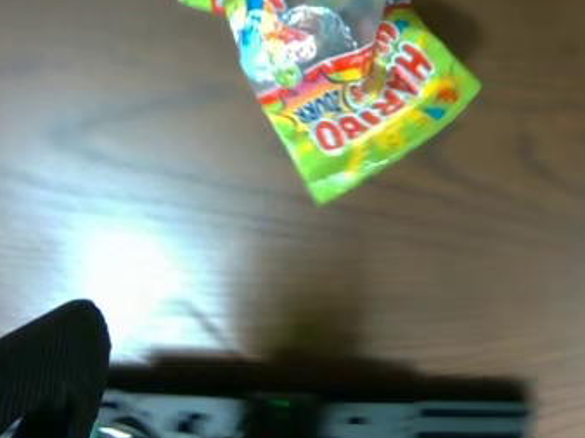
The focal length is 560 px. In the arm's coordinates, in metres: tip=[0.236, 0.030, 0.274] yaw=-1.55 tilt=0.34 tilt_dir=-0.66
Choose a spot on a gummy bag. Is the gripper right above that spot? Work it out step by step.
Gummy bag: at (362, 85)
Where the gripper would land: (274, 120)
Gap right in the image ≈ 0.054 m
Gap up in the image ≈ 0.024 m
Image right, in the arm's axes = (cos(yaw), sin(yaw)) = (cos(-1.55), sin(-1.55)) = (0.021, -1.000)
Image up, in the arm's axes = (-sin(yaw), cos(yaw)) = (1.000, 0.021)
Move = gap right * image right + gap up * image up = 0.054 * (0.021, -1.000) + 0.024 * (1.000, 0.021) = (0.025, -0.053) m
New position = tip + move = (0.236, 0.030) + (0.025, -0.053) = (0.261, -0.023) m
Length of the move = sqrt(0.025^2 + (-0.053)^2) = 0.059 m
Lined up (within 0.02 m)? 0.059 >= 0.02, so no
